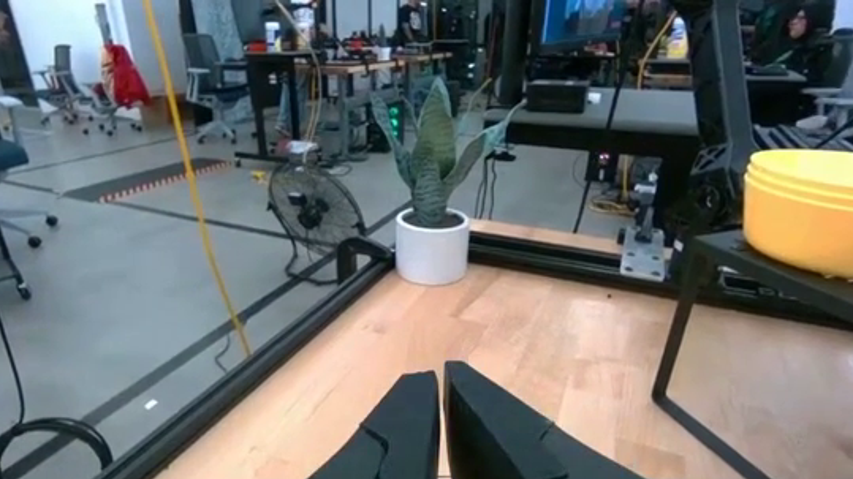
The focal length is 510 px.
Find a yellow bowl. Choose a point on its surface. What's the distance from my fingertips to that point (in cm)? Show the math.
Where the fingertips would meet: at (431, 379), depth ≈ 11.0 cm
Yellow bowl: at (825, 237), depth ≈ 30.4 cm
Ahead = object depth - fingertip depth = 30.4 - 11.0 = 19.4 cm
Right of the fingertips ≈ 25.5 cm
Down from the fingertips ≈ -5.0 cm
Total distance = sqrt(ahead^2 + right^2 + down^2) = sqrt(19.4^2 + 25.5^2 + (-5.0)^2) = 32.4 cm
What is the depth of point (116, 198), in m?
3.789
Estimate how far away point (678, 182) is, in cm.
87.9
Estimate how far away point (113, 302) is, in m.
2.352
